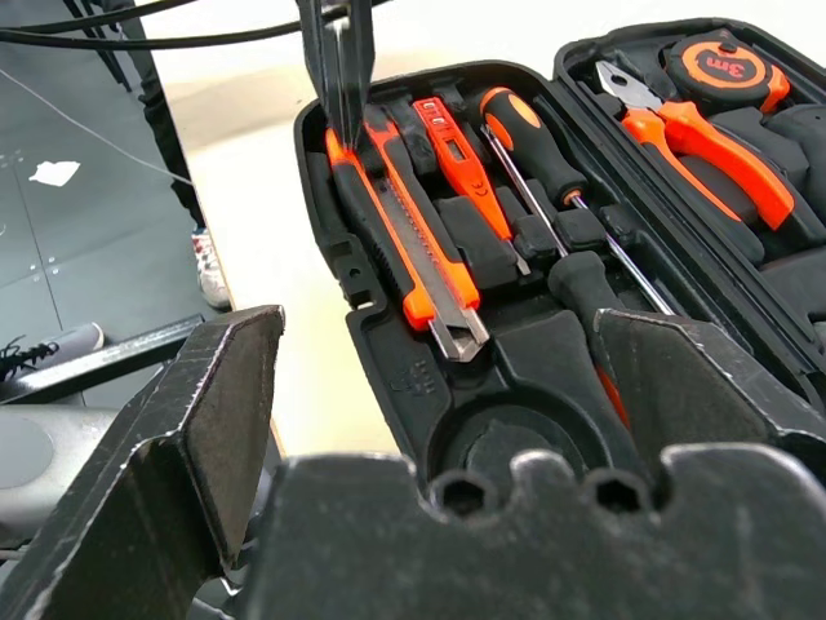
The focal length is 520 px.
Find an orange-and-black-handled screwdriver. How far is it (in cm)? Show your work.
Location: (462, 168)
Endpoints: (459, 193), (488, 179)
Size in the image = √((488 - 459)² + (193 - 179)²) = 32 px
Real size ≈ 1.5 cm
Depth = focal length · real size / size in the image = 520 · 1.5 / 32 = 24.4 cm
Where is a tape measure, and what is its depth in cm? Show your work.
Location: (715, 70)
Endpoints: (678, 43), (770, 110)
Size in the image = √((770 - 678)² + (110 - 43)²) = 114 px
Real size ≈ 6.4 cm
Depth = focal length · real size / size in the image = 520 · 6.4 / 114 = 29.2 cm
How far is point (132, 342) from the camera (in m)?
0.892
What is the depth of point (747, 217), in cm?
23.1
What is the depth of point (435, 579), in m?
0.042
